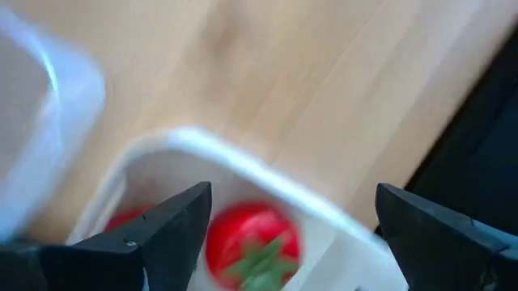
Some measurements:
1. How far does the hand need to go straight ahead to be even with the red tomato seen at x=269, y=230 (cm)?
About 6.7 cm along the axis.
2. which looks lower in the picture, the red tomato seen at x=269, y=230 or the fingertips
In the picture, the red tomato seen at x=269, y=230 appears lower than the fingertips.
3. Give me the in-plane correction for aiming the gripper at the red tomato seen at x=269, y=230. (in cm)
Slide 0.5 cm left and 7.0 cm down.
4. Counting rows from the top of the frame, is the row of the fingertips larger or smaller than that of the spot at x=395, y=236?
The row number is smaller for the fingertips.
